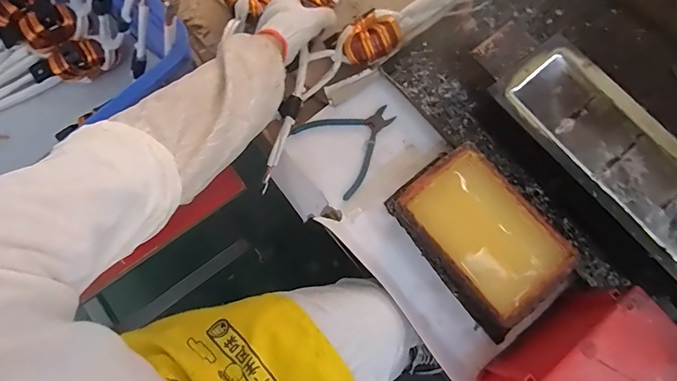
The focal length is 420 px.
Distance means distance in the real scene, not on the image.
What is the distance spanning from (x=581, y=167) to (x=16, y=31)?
2.642ft

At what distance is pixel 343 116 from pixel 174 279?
0.756m

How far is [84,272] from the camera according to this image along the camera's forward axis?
269 millimetres

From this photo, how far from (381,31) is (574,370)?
478 mm

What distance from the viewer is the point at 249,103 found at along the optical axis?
0.439 meters

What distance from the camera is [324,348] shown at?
489mm

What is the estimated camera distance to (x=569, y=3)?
690mm

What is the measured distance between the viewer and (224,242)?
117.9cm

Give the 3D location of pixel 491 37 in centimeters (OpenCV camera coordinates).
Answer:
(21.3, -21.3, 58.6)

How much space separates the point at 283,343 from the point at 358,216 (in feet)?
0.632

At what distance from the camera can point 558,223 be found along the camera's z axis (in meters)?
0.587

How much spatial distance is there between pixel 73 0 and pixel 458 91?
1.929 ft

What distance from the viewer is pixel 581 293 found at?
1.676ft

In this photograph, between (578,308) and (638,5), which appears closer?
(578,308)

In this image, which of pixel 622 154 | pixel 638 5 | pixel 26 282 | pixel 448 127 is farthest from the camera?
pixel 638 5

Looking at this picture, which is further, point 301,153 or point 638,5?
point 638,5

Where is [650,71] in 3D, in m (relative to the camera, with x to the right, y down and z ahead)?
(0.485, -0.185, 0.656)

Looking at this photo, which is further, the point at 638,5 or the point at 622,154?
the point at 638,5

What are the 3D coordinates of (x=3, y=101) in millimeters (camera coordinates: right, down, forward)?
(-540, -144, 681)

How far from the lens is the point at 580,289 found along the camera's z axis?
52.0 centimetres

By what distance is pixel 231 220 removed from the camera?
1.158m

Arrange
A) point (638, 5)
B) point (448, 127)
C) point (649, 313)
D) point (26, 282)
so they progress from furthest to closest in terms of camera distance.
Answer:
1. point (638, 5)
2. point (448, 127)
3. point (649, 313)
4. point (26, 282)

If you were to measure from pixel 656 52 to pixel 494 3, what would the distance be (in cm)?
26.7
